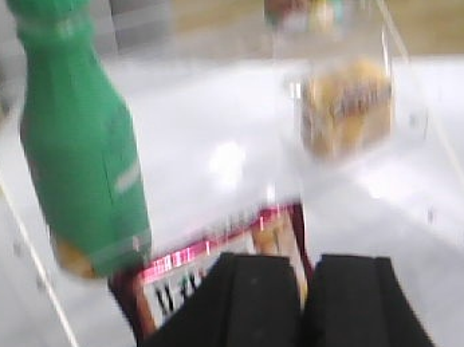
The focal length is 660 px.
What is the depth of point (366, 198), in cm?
68.6
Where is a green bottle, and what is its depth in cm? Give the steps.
Pixel: (79, 145)
Edge pixels: (20, 137), (126, 108)
Span in pixels = √((126 - 20)² + (137 - 108)²) = 110 px
Physical span ≈ 6.2 cm
Depth = focal length × physical span / span in pixels = 660 × 6.2 / 110 = 37.2 cm
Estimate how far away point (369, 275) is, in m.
0.106
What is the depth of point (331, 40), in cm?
57.5
